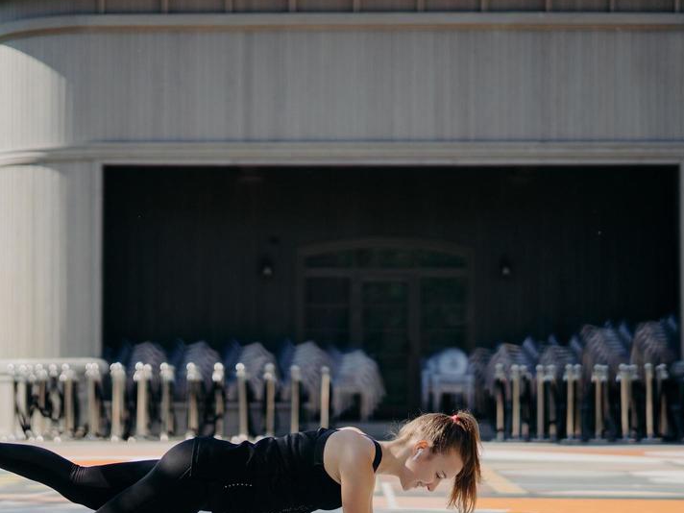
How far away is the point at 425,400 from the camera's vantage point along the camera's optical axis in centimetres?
2839

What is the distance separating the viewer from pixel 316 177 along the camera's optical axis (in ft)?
97.9

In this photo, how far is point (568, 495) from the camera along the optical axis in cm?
1600

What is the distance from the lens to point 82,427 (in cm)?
2593

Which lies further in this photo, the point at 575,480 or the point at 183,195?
the point at 183,195

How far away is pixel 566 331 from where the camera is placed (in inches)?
1177

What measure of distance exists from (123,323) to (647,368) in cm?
969

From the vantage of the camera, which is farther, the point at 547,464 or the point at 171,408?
the point at 171,408

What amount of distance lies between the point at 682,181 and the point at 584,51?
2.70m

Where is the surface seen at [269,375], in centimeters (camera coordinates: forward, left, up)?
(2608, 120, -196)

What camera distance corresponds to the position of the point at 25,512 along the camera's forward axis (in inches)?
546

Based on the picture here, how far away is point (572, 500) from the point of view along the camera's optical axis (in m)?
15.4

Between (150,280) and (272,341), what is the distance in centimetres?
257

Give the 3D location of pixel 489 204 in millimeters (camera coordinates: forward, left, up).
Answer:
(29971, -2762, 979)

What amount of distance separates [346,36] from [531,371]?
6501mm

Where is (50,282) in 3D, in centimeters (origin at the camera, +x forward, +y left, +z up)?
(2620, 486, -44)

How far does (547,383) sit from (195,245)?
7260 mm

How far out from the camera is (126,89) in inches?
1038

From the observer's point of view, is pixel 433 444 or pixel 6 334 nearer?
pixel 433 444

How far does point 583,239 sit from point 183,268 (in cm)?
754

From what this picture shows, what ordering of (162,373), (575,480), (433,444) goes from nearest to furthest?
(433,444), (575,480), (162,373)

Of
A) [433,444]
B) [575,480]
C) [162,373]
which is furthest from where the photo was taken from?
[162,373]

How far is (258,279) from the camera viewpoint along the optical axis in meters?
29.7
